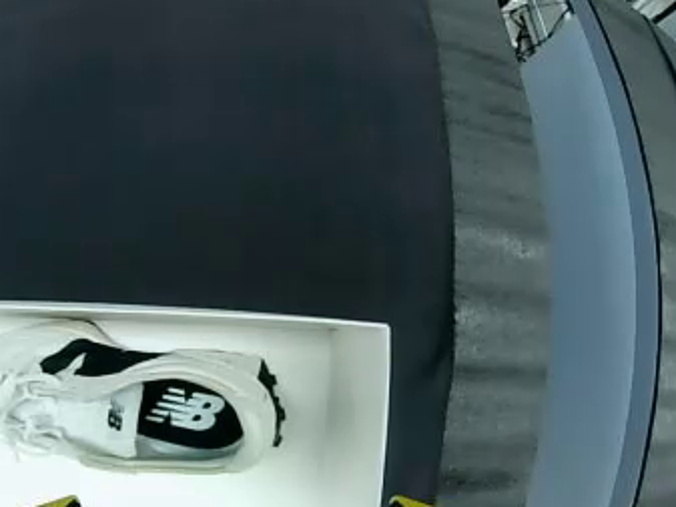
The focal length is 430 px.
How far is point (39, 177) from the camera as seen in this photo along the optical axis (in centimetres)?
33.8

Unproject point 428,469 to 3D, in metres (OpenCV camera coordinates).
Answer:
(0.095, 0.198, 0.361)

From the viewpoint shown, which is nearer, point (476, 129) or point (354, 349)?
point (354, 349)

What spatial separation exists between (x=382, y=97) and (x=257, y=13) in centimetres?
16.7

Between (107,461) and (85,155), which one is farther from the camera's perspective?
(85,155)

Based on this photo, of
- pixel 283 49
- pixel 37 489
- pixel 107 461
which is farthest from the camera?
pixel 283 49

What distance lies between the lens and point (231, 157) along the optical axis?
0.378 metres

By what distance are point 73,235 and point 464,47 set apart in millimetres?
488

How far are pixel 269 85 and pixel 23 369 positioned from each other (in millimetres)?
344

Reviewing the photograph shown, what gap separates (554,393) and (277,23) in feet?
1.625

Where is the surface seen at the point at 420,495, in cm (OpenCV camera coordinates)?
(9.0, 22.4, 35.5)

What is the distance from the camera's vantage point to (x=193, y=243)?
35.5cm

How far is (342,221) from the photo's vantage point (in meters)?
0.387

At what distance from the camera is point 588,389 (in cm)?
42.5

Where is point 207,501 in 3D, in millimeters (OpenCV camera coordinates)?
(-108, 216, 310)

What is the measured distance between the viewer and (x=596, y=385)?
1.412ft

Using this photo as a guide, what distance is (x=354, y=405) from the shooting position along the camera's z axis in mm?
275

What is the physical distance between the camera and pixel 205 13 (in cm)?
41.1

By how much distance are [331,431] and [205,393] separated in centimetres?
10.8

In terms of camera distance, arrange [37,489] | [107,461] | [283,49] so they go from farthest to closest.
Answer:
[283,49] → [37,489] → [107,461]

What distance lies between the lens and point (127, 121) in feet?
1.203

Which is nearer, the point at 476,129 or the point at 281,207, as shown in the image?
the point at 281,207

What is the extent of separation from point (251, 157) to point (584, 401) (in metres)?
0.450
